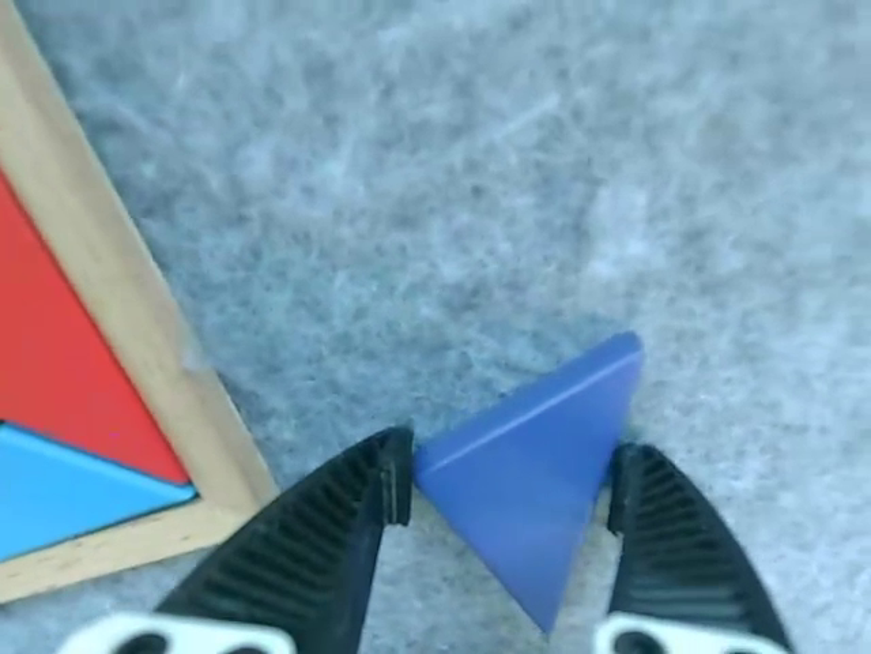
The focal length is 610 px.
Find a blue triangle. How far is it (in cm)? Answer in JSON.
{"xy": [512, 477], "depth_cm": 11.1}
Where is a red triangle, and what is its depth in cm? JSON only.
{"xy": [68, 388], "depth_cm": 10.7}
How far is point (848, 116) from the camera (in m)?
0.094
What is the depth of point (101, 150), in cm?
10.1
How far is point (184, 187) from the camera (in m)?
0.103
